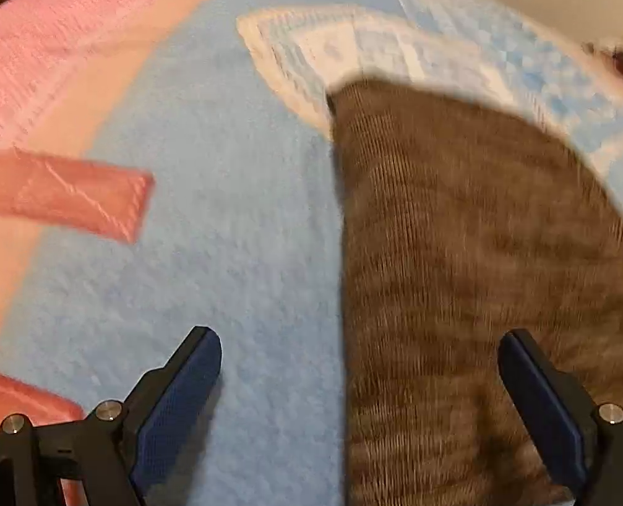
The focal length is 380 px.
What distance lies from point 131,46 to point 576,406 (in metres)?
0.316

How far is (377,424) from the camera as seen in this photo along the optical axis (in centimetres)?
10.8

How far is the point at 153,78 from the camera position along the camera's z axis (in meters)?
0.209

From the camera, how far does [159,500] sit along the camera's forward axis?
3.48 inches

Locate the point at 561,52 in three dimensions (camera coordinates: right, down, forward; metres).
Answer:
(0.574, -0.467, 0.656)

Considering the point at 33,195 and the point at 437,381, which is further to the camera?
the point at 33,195

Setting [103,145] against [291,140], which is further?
[291,140]

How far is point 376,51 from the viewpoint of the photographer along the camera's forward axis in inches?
12.30

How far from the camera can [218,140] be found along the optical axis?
18.7cm

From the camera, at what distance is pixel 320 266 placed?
0.153 metres

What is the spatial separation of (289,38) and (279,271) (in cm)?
23.6

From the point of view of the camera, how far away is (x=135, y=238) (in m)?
0.141

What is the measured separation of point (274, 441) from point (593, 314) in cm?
15.9

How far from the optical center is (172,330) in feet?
0.405

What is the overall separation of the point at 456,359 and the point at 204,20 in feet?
1.059

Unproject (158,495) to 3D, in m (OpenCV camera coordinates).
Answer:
(-0.047, 0.071, 0.089)

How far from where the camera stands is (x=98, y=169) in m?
0.157

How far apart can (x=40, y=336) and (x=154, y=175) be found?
0.089 meters

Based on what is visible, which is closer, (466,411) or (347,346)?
(466,411)

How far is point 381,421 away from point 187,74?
0.736 feet

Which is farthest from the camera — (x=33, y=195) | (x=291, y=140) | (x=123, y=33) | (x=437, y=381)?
(x=123, y=33)

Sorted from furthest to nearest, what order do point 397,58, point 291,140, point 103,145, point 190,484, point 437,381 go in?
1. point 397,58
2. point 291,140
3. point 103,145
4. point 437,381
5. point 190,484

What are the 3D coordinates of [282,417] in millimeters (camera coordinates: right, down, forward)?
(-10, 53, 114)
